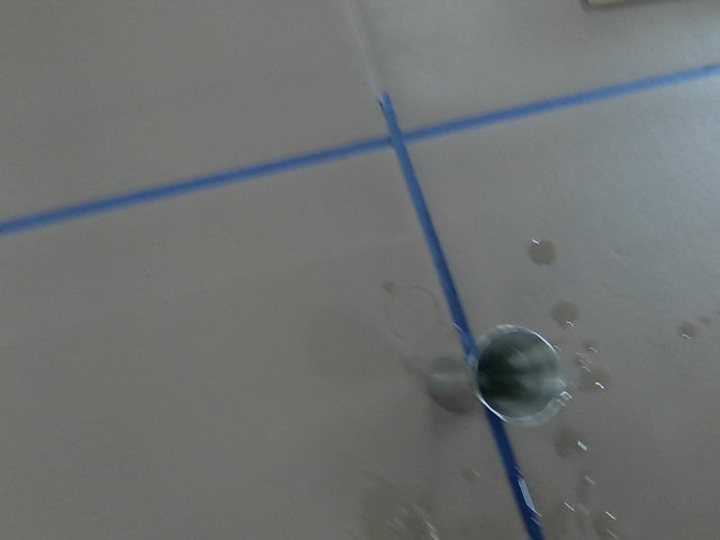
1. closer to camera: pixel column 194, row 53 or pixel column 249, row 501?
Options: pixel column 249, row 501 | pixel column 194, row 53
pixel column 249, row 501
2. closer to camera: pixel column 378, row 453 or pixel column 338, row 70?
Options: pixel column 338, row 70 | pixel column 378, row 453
pixel column 378, row 453
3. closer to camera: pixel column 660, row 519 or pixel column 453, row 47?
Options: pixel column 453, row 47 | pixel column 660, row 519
pixel column 660, row 519
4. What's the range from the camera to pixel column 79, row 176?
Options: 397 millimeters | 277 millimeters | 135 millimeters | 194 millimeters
397 millimeters
